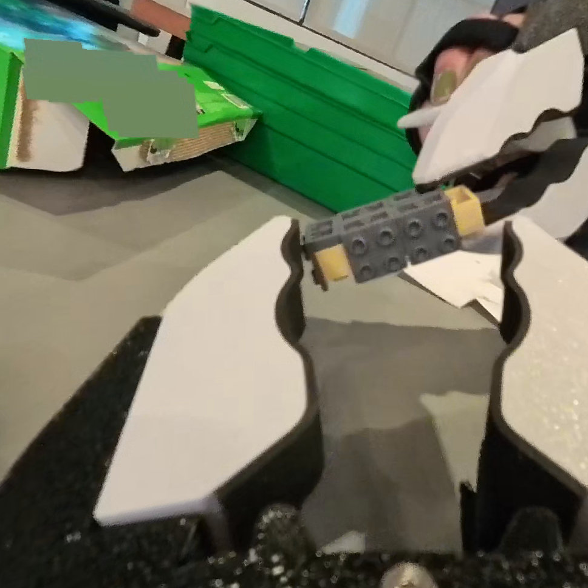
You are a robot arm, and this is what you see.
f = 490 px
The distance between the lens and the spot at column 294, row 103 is 48.0 cm.
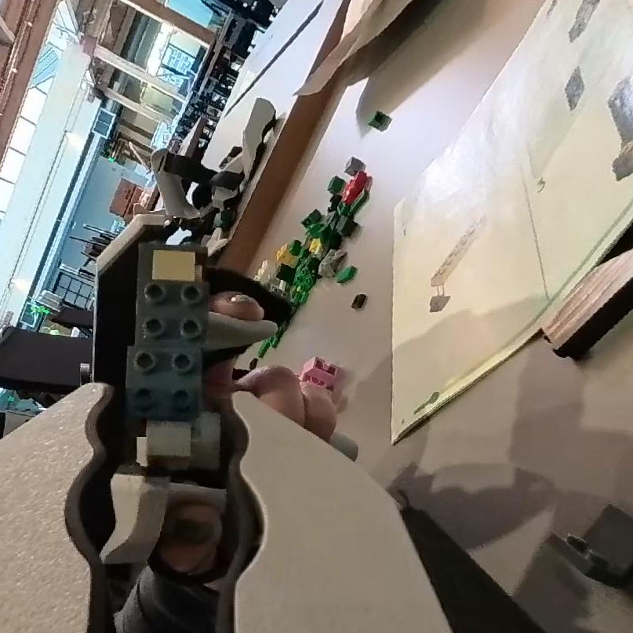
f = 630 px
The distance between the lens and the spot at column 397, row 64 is 55.9 cm.
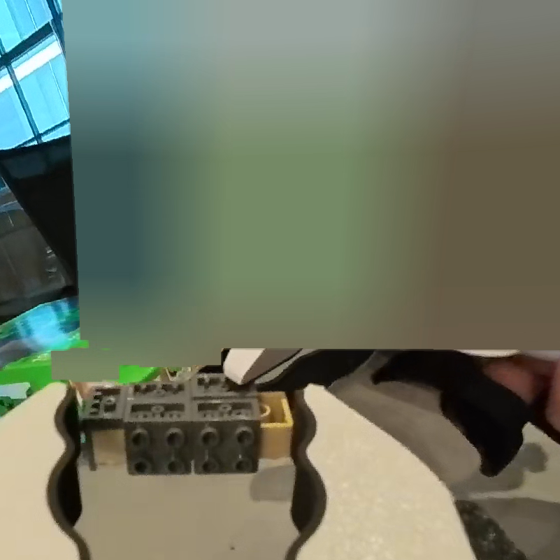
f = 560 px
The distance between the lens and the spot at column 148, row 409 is 12.6 cm.
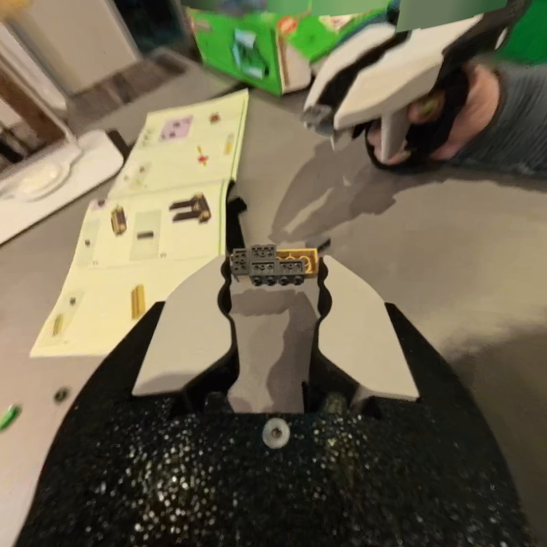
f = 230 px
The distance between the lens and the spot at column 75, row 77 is 257.6 cm.
